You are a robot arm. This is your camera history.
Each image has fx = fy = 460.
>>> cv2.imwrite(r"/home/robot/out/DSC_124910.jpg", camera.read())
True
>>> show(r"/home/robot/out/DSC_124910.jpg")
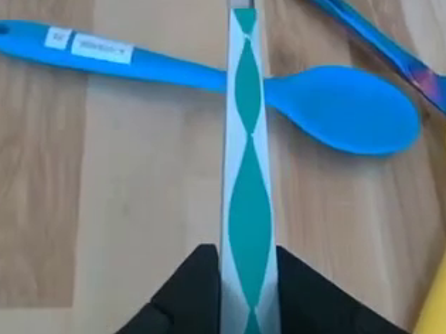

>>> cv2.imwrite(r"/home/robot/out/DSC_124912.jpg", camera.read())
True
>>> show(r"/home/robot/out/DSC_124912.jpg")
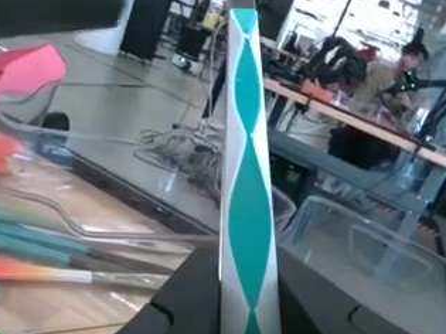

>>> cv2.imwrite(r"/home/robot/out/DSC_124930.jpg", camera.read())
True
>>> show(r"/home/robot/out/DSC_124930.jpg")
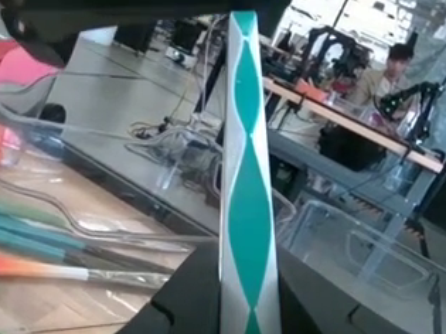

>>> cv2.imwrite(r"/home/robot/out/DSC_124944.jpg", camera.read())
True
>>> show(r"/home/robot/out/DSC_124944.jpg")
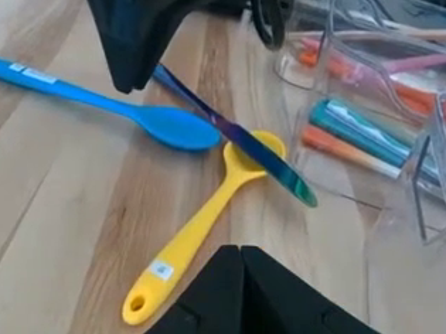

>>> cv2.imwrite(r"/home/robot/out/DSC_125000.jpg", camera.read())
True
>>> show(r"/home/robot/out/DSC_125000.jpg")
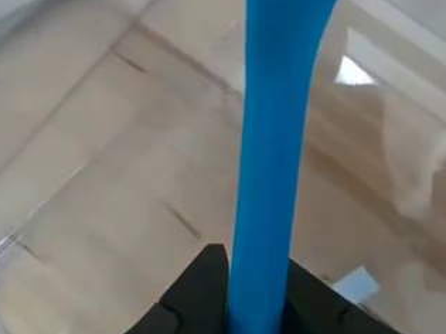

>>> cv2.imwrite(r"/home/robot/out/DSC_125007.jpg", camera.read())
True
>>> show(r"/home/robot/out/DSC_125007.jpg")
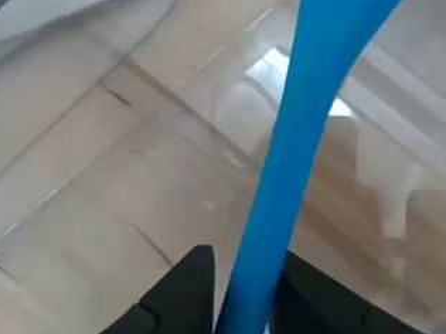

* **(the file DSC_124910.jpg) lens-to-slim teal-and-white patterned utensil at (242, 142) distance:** 9.8 cm
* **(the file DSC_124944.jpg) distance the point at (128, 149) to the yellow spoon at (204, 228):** 9.4 cm
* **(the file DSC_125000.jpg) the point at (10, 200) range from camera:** 17.1 cm
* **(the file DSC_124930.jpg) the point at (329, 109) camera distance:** 309.9 cm
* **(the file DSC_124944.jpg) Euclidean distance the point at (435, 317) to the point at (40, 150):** 27.1 cm
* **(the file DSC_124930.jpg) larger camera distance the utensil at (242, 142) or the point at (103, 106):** the point at (103, 106)
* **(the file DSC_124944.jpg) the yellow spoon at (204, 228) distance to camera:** 27.5 cm
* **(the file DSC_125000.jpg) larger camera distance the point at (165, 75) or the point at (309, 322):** the point at (165, 75)
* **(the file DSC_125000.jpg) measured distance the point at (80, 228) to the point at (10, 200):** 3.1 cm
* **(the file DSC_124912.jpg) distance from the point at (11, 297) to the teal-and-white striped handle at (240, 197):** 27.4 cm
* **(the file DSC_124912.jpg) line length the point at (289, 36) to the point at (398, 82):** 101.5 cm
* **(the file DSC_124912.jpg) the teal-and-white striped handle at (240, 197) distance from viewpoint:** 9.3 cm
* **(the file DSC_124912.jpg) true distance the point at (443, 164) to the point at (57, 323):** 297.7 cm
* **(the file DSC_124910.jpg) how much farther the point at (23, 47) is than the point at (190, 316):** 13.3 cm
